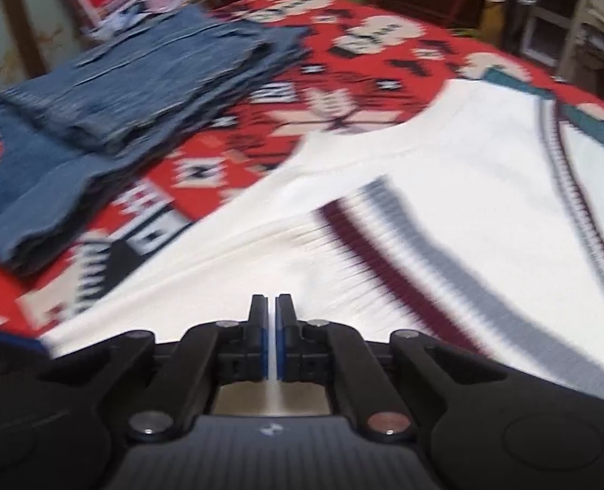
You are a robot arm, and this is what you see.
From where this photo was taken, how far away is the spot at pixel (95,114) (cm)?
23.7
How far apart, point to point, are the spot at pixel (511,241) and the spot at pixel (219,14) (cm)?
41.1
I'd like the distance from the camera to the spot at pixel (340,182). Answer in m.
0.216
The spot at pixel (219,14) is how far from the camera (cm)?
42.3
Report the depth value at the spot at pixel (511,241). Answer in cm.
20.4
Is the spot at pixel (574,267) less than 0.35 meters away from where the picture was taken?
Yep
